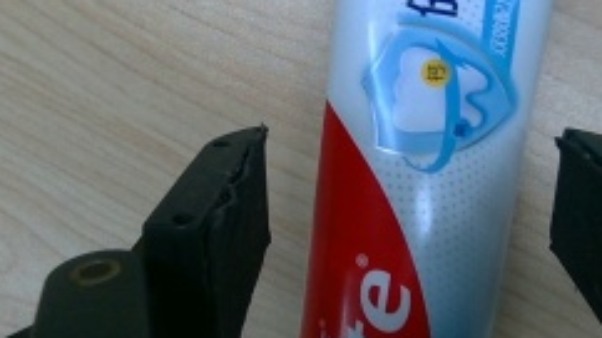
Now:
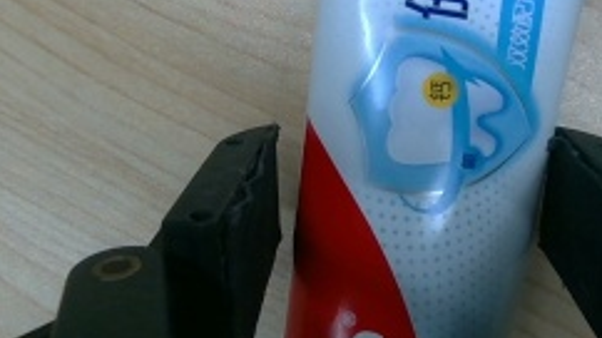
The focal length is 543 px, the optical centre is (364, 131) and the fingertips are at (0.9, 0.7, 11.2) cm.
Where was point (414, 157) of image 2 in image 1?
[414, 126]
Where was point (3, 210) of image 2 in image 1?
[58, 189]
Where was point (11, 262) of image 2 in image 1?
[63, 235]
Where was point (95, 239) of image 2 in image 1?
[138, 214]
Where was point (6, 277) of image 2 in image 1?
[58, 248]
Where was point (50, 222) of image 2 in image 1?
[99, 199]
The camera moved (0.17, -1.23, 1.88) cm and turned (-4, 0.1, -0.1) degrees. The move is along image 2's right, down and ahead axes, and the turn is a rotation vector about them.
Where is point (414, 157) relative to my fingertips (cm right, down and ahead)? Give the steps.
Same point in image 1: (414, 126)
Lens distortion: small
Corrected for the turn = (414, 126) rotated by (4, -0.1, 0.1) degrees = (413, 88)
Shift in y = 88 - 157 = -69 px
Pixels from centre = 88 - 131 = -43 px
Depth = (focal length * move down - pixels from centre * move ahead) / shift = (543 * (-1.23) - (-43) * 1.88) / (-69) = (-667.89 - (-80.84)) / (-69) = -587.05 / (-69) = 8.5 cm
Right of the camera = (x - centre x) * depth / focal length = (414 - 364) * 8.5 / 543 = 0.8 cm
Down from the camera = (y - centre y) * depth / focal length = (157 - 131) * 8.5 / 543 = 0.4 cm
From the fingertips = (right, down, depth) - fingertips = (0.8, 0.4, 8.5) - (0.9, 0.7, 11.2) = (-0.1, -0.3, -2.7) cm
Between the fingers? maybe
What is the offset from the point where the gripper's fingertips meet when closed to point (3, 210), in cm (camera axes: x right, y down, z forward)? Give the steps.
Same point in image 1: (58, 189)
Lens distortion: small
Corrected for the turn = (58, 189) rotated by (4, -0.1, 0.1) degrees = (58, 150)
Shift in y = 150 - 210 = -60 px
Pixels from centre = 150 - 131 = 19 px
Depth = (focal length * move down - pixels from centre * move ahead) / shift = (543 * (-1.23) - 19 * 1.88) / (-60) = (-667.89 - 35.72) / (-60) = -703.61 / (-60) = 11.7 cm
Right of the camera = (x - centre x) * depth / focal length = (3 - 364) * 11.7 / 543 = -7.8 cm
Down from the camera = (y - centre y) * depth / focal length = (210 - 131) * 11.7 / 543 = 1.7 cm
From the fingertips = (right, down, depth) - fingertips = (-7.8, 1.7, 11.7) - (0.9, 0.7, 11.2) = (-8.7, 1.0, 0.5) cm
Between the fingers? no
